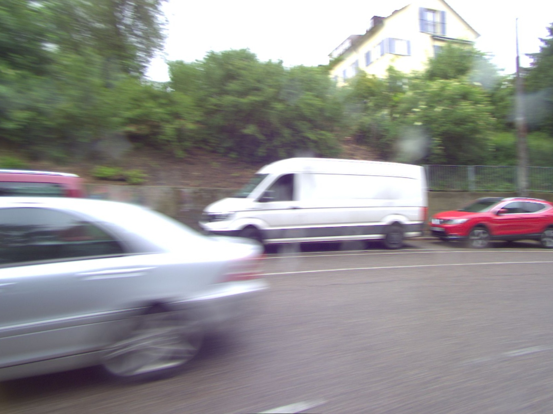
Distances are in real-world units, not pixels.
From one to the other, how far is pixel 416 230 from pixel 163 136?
32.1 feet

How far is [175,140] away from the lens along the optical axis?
1458cm

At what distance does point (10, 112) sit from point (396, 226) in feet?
40.4

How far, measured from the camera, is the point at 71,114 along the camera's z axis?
11.2m

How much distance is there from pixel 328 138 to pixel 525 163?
35.6 feet

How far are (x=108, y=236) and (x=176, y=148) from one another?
12.0 meters

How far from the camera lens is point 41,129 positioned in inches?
451

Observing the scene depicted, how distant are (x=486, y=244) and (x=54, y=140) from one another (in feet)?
48.8

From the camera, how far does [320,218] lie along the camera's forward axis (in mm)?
9235

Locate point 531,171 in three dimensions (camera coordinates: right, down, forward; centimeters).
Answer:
(1312, -175, 1721)

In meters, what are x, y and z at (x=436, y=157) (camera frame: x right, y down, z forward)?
(7.39, -2.20, 15.52)

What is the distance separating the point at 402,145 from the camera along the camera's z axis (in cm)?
1695

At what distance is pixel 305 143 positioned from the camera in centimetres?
1689

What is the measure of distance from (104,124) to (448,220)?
12.5m

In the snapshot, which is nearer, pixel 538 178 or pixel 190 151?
pixel 190 151

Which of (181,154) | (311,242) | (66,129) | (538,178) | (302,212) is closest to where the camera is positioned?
(302,212)

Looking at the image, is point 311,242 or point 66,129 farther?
point 66,129

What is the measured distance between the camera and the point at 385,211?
9968 millimetres

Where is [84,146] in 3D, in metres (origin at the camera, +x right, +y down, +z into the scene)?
(-6.95, -2.12, 12.54)

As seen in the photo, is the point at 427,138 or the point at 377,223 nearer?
the point at 377,223

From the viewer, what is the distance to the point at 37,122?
11.3 m

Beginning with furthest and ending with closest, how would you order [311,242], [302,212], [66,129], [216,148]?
1. [216,148]
2. [66,129]
3. [311,242]
4. [302,212]

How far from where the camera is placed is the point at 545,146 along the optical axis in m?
19.4
